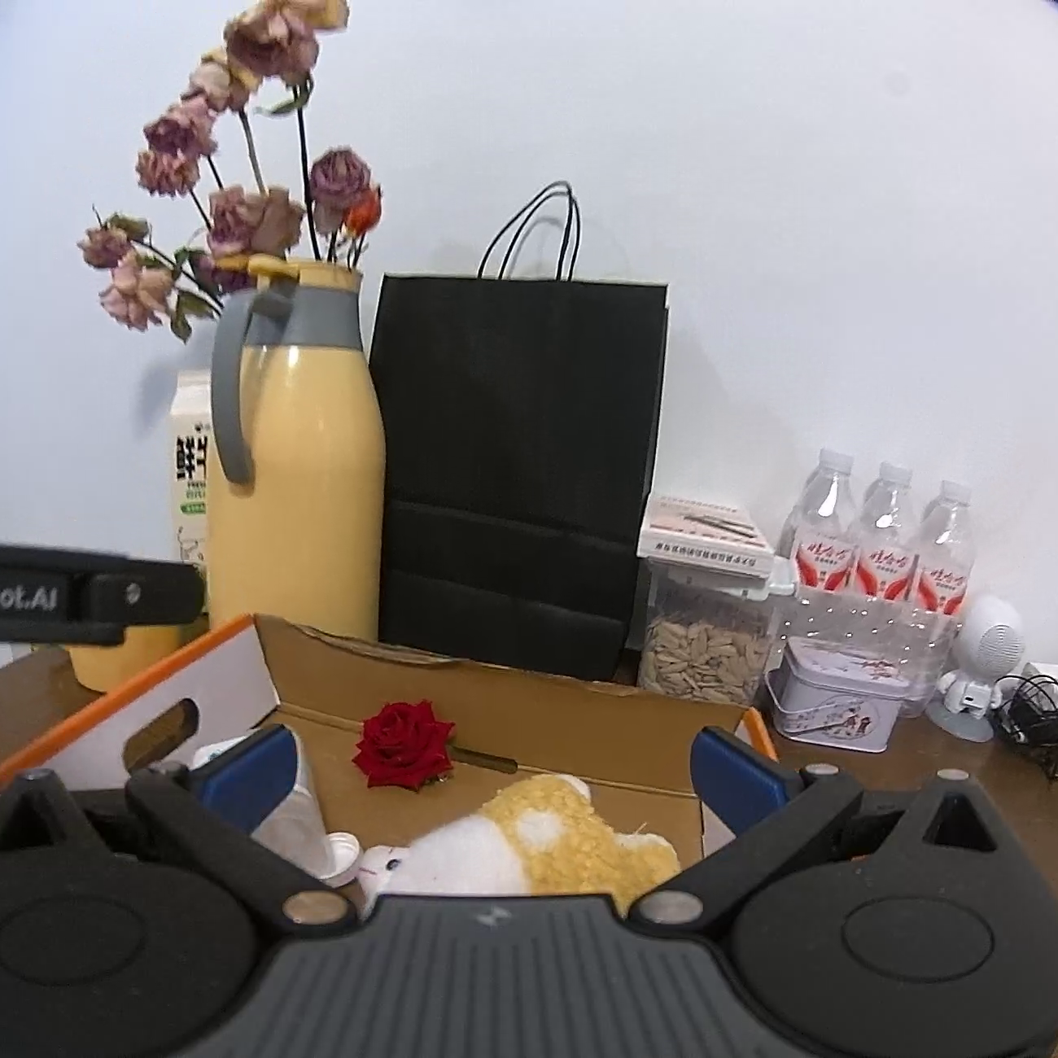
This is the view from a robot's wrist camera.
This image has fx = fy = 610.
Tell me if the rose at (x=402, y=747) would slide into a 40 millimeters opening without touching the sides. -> No.
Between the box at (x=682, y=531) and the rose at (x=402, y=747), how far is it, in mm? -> Straight line: 238 millimeters.
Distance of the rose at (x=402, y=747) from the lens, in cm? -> It's about 33.8 centimeters away.
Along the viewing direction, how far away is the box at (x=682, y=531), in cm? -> 41.1 centimeters, roughly.
